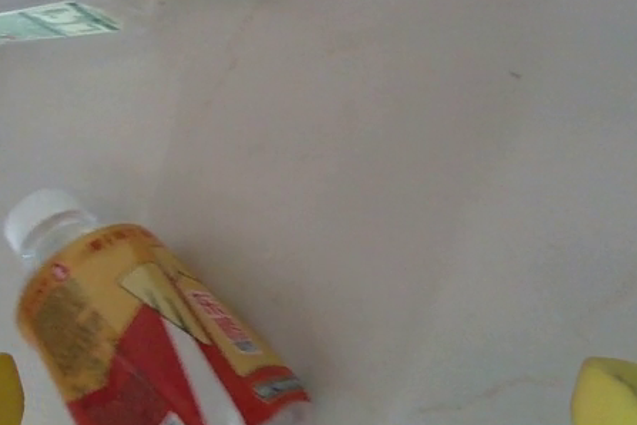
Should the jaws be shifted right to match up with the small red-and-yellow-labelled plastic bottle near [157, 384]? No.
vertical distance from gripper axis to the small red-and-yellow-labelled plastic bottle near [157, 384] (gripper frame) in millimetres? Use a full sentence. Measured in the wrist cam image, the small red-and-yellow-labelled plastic bottle near [157, 384]'s vertical distance from the end effector's aim line is 48 mm down.
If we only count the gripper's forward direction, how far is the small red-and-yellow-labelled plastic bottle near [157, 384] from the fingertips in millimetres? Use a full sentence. Projected onto the approach axis, the distance from the fingertips to the small red-and-yellow-labelled plastic bottle near [157, 384] comes to 45 mm.
